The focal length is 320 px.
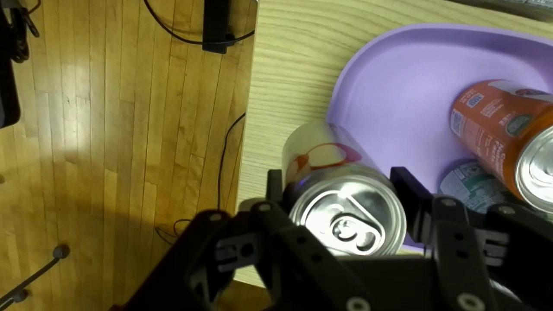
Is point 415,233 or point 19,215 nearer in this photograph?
point 415,233

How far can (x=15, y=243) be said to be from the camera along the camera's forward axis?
159.1 centimetres

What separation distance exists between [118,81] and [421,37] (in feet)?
3.745

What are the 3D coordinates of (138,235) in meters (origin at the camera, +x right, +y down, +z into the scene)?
(-0.631, 0.374, 1.408)

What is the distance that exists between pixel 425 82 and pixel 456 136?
49 mm

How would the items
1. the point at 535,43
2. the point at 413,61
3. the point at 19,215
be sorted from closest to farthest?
the point at 535,43 < the point at 413,61 < the point at 19,215

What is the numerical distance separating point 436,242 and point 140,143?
1.268 meters

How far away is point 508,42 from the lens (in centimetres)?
21.5

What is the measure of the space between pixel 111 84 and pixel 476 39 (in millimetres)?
1194

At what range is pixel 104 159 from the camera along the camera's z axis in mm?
1281

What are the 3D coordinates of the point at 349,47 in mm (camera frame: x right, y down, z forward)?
(57, -85, 255)

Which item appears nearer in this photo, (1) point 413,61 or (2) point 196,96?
(1) point 413,61

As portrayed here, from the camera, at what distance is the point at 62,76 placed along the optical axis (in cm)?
117.2

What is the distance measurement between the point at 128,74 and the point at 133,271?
3.089 ft

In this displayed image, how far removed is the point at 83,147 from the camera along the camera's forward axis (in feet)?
4.198

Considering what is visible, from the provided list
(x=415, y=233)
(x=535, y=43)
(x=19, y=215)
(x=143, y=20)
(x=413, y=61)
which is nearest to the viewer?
(x=415, y=233)

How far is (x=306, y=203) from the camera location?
0.140 metres

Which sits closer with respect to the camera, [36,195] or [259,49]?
[259,49]

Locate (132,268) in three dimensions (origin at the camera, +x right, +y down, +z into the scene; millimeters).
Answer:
(-696, 551, 1496)

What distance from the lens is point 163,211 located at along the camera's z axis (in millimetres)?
1323

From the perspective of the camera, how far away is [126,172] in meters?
1.286

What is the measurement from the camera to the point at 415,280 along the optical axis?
85mm

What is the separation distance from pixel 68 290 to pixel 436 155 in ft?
6.554
